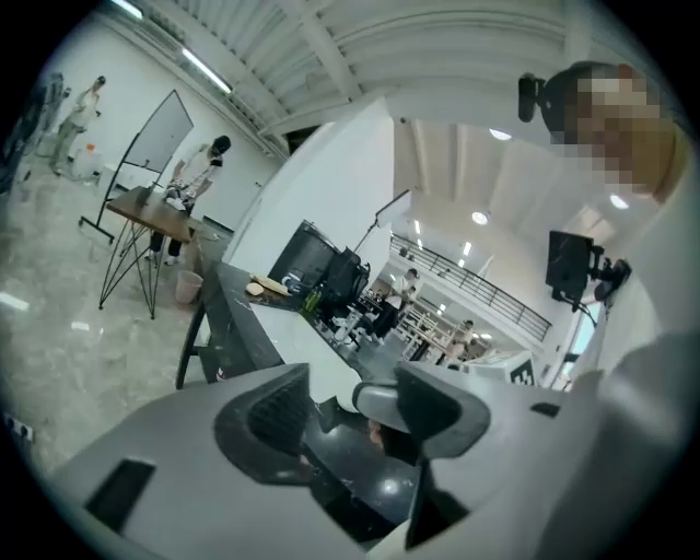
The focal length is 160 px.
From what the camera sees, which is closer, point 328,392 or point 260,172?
point 328,392

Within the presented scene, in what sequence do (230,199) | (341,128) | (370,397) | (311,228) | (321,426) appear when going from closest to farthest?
(370,397) → (321,426) → (341,128) → (311,228) → (230,199)

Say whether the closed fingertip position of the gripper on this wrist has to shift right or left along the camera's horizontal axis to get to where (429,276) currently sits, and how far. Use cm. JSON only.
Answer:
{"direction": "right", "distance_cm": 268.3}

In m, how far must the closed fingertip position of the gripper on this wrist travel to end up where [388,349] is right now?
3.637

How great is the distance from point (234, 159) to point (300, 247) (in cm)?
365.4

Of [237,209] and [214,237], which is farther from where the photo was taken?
[237,209]

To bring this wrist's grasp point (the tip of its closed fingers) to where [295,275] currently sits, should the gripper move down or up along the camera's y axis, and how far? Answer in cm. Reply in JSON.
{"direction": "up", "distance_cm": 11.7}

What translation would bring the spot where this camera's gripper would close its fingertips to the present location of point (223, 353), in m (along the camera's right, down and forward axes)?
(-0.371, 0.153, 0.266)

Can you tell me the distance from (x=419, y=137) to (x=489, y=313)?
5634mm

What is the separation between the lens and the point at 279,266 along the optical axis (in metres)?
1.534

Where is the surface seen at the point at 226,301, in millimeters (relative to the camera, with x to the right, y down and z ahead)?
(-390, 63, 442)

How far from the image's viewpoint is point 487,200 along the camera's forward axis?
3784mm

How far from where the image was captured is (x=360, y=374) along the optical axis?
23.52 inches

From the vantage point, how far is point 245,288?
60.6cm

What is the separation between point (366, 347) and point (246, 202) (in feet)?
15.015

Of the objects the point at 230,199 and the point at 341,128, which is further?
the point at 230,199

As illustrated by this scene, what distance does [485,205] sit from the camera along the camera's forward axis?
155.21 inches

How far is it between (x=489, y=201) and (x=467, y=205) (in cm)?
70.9

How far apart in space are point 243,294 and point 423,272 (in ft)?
18.925

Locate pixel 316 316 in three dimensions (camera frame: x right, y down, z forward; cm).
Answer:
(-19.1, 19.4, 87.9)

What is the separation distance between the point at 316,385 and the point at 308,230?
4.770 feet

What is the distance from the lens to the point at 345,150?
115.7cm

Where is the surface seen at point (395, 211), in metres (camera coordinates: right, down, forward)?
(0.423, -0.674, 1.491)

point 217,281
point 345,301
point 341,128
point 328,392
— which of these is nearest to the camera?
point 328,392

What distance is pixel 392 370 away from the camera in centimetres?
239.7

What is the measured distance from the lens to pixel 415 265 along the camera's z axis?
5699 mm

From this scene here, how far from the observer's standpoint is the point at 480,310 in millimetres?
4339
